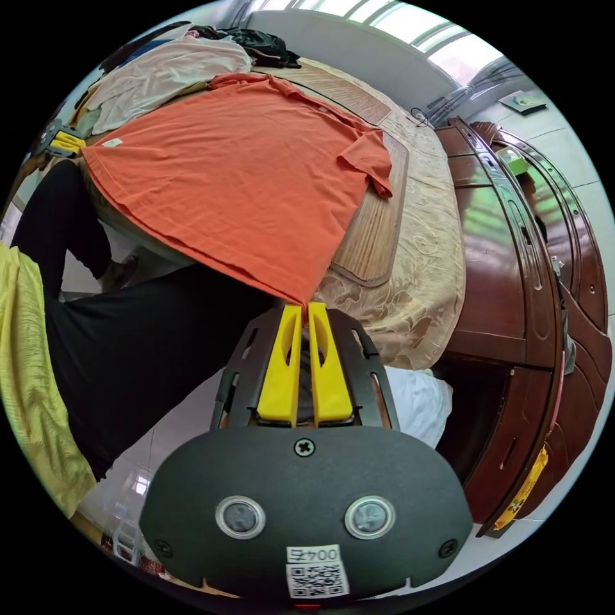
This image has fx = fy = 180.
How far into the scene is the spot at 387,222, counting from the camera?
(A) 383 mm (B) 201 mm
(A) 383 mm
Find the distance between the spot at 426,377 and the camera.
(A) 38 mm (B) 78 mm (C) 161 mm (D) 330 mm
(D) 330 mm
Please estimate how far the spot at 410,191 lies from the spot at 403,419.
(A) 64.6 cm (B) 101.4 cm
(A) 64.6 cm
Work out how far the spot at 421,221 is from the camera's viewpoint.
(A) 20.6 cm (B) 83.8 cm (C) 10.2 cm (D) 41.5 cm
(D) 41.5 cm
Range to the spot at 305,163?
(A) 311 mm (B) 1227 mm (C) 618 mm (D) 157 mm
(A) 311 mm
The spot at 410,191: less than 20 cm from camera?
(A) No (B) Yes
(A) No
